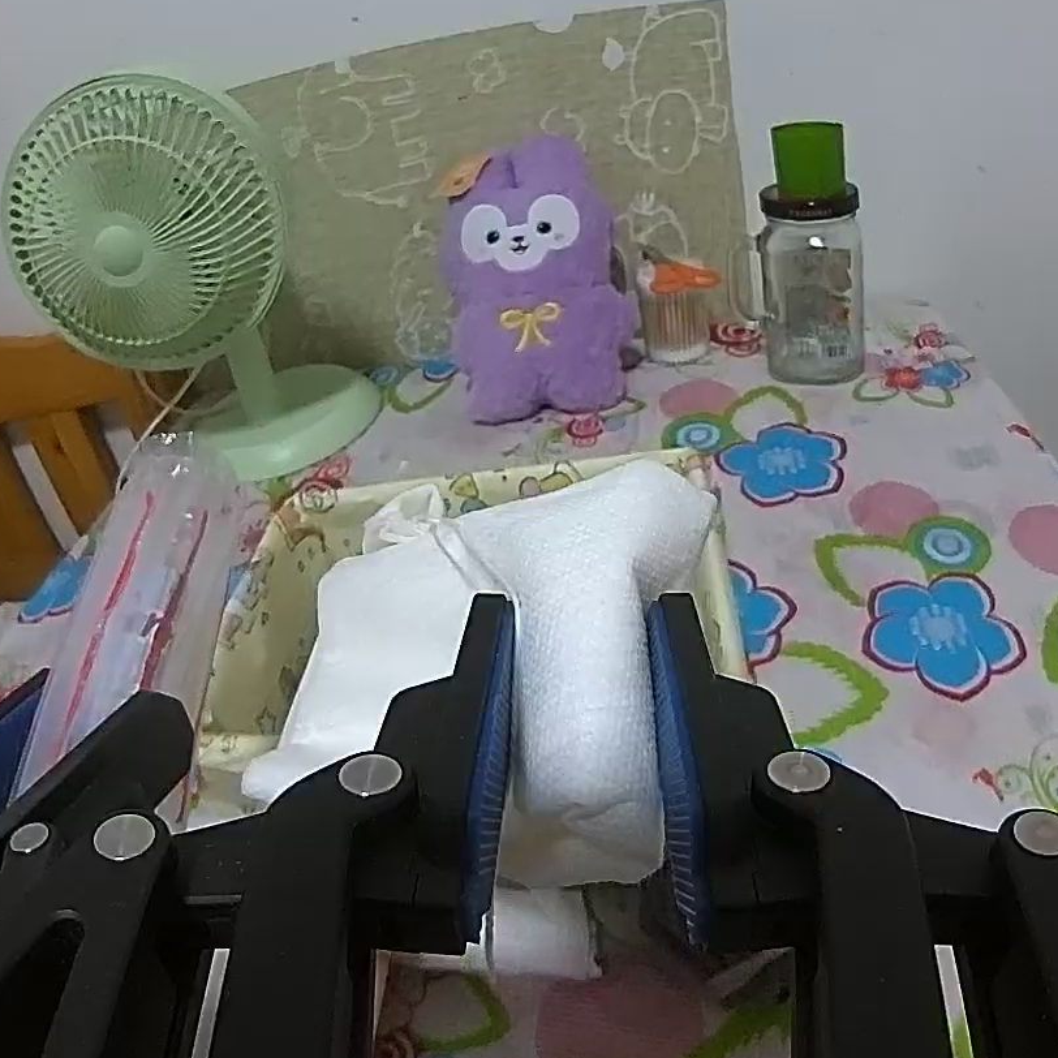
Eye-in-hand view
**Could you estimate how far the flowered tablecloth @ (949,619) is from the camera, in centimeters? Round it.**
~36 centimeters.

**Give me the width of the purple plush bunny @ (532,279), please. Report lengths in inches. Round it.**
~5 inches.

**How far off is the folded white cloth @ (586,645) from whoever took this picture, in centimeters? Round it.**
~12 centimeters.

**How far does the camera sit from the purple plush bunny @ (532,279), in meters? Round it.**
~0.59 meters.

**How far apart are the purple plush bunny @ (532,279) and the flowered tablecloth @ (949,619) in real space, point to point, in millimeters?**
~374 millimeters.

